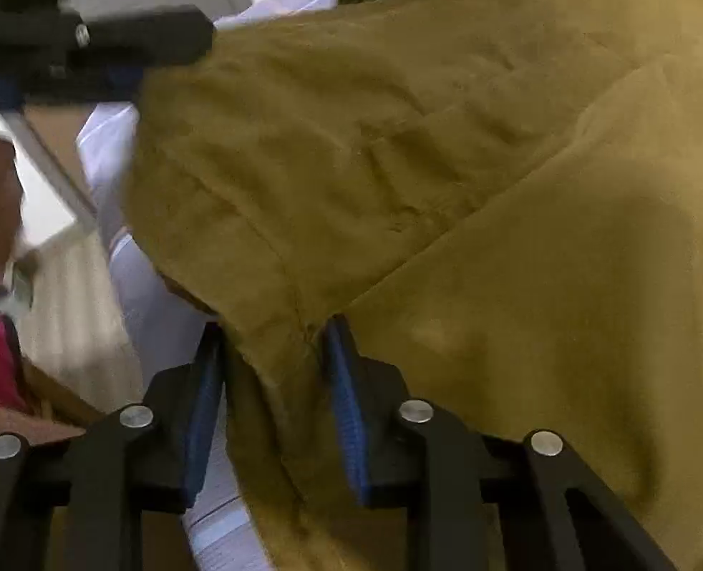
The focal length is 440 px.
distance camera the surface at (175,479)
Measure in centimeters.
Around 6.9 cm.
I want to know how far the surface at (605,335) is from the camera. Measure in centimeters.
Its depth is about 12.6 cm.
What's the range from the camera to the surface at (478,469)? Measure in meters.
Around 0.078 m.
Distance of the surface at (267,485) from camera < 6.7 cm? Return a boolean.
false
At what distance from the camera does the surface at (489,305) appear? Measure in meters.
Roughly 0.137 m from the viewpoint.
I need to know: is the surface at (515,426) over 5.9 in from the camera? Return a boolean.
false
